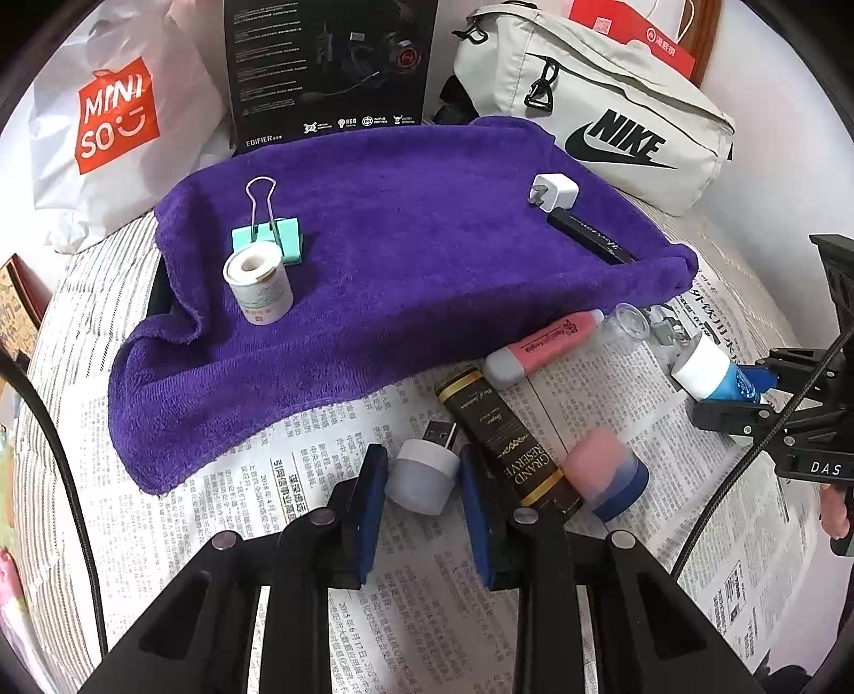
Prompt: Would pulling the black stick @ <590, 235> to the left bring it closer to the centre of the photo?
Options: no | yes
Response: yes

Prompt: If the picture were reflected across its vertical centre line, is the white spool @ <259, 285> then to the right or left of the black stick @ <590, 235>?
Options: right | left
Response: right

Prompt: Moving the white spool @ <259, 285> away from the photo's centre by pushing: which side is the pusher on, right or left?
Options: left | right
Response: right

Prompt: Making a collage where they overlap and the real depth order is kept, which of the white spool @ <259, 285> or the white charger @ <555, 192> goes behind?
Options: the white spool | the white charger
Response: the white charger

Prompt: Which side of the newspaper @ <266, 480> would you tap to send it away from the middle of the picture, left or right?
Options: right | left
Response: right

Prompt: If the newspaper @ <266, 480> drifted to the right in the image, would it gain clearance from the white charger @ <555, 192>?
Options: yes | no
Response: no

